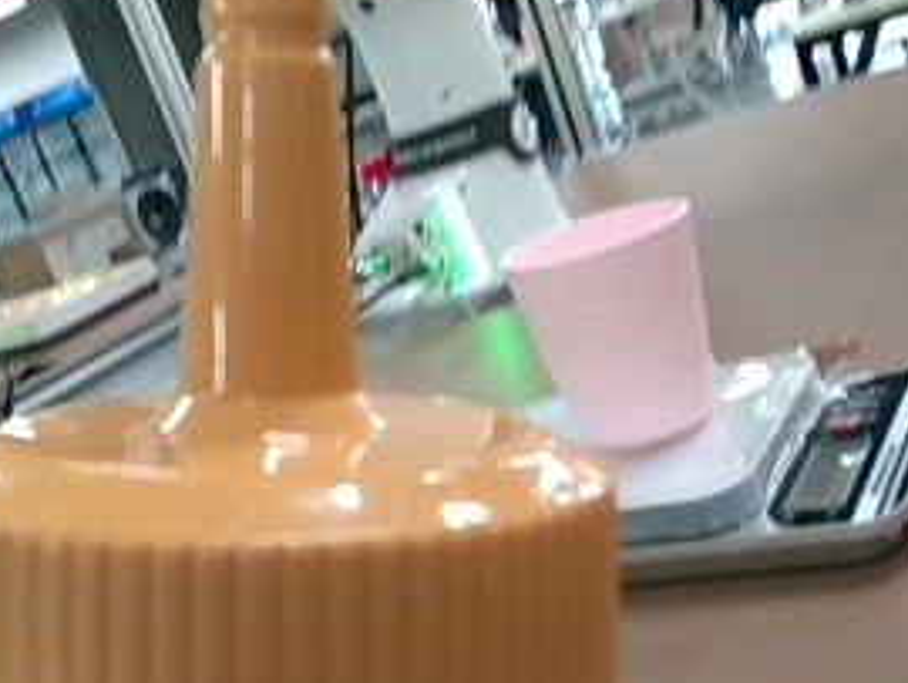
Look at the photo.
Moving the center of a region of interest from the orange cap seen at (267, 607) over to the pink cup, is the horizontal move to the left or right? Return JSON.
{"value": "right"}
Moving the pink cup which way, left or right, would make it more off-centre in the picture? Return JSON.
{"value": "right"}
In a camera frame with z pointing forward, is the z-offset from the pink cup to the orange cap seen at (267, 607) positive or negative? Return JSON.
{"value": "negative"}
Would the pink cup need a longer hook than the orange cap seen at (267, 607) to pull it in to the camera? Return JSON.
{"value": "yes"}
